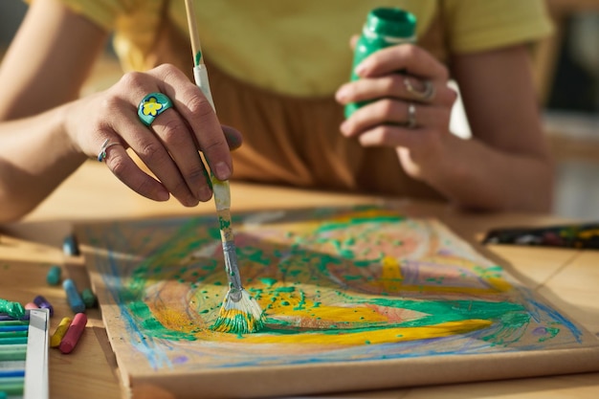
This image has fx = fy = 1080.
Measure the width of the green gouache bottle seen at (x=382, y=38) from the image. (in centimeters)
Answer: 3.4 cm
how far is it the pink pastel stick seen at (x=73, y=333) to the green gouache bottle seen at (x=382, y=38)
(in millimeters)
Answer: 284 mm
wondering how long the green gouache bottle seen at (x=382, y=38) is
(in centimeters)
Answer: 7.9 cm
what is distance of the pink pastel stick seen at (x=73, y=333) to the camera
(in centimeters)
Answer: 56.4 cm
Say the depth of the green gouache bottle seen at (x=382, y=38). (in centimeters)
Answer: 70.8 cm
